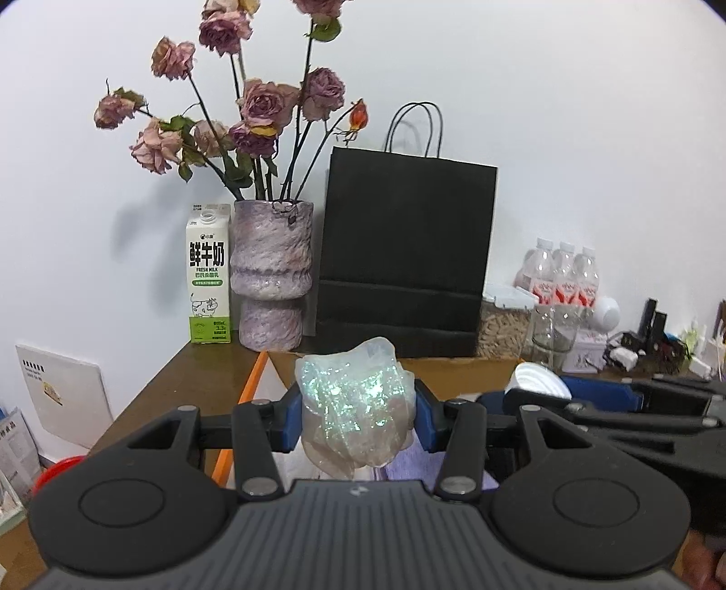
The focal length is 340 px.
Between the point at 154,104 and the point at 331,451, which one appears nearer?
the point at 331,451

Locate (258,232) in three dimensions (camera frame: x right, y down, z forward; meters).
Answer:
(-0.149, -0.105, 0.474)

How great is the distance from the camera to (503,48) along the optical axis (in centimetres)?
49.7

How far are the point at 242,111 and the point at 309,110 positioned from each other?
8.9 cm

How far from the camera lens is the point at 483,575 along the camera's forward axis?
0.116 feet

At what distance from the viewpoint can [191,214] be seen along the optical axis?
1.662 feet

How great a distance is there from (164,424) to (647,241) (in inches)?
38.06

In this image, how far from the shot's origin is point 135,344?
2.176ft

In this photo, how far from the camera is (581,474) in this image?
0.176ft

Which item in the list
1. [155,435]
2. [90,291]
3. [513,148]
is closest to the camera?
[155,435]

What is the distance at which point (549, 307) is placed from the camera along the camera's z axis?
561 millimetres

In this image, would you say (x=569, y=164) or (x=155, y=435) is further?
(x=569, y=164)

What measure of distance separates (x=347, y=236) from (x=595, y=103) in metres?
0.651

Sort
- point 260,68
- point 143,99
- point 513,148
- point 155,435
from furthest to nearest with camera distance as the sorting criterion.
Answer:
point 513,148 > point 260,68 > point 143,99 > point 155,435

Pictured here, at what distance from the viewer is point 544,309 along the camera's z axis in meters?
0.555

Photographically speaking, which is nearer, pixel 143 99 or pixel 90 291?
pixel 143 99

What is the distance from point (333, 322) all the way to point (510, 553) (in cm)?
49.4

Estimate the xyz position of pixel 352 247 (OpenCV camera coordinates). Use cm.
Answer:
(-1.2, -8.5, 50.3)

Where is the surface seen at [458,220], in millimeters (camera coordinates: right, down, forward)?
(148, -125, 487)

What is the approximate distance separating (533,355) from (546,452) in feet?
1.810

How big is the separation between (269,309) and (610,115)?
847 mm

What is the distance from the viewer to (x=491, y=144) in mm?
561

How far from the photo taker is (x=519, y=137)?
555mm
